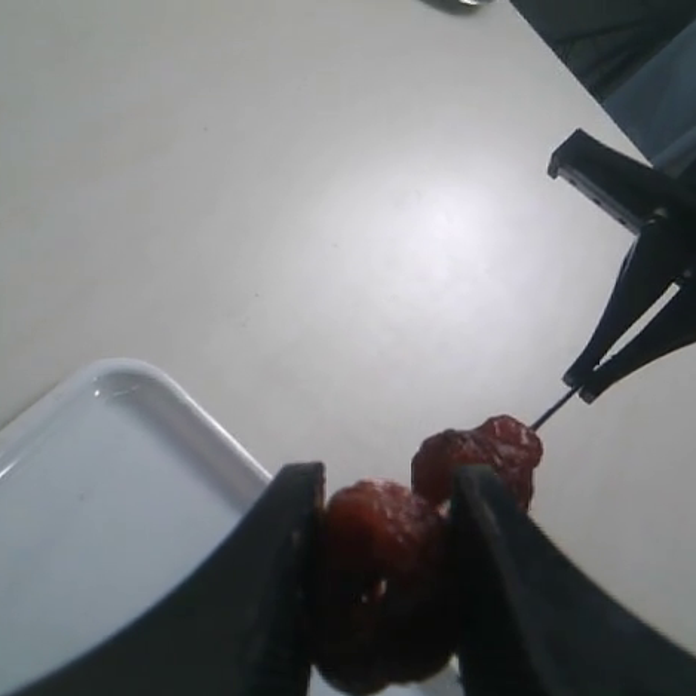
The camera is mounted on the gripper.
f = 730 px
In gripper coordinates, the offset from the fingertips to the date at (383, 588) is 2 mm to the left, 0 mm down and 16 mm back.
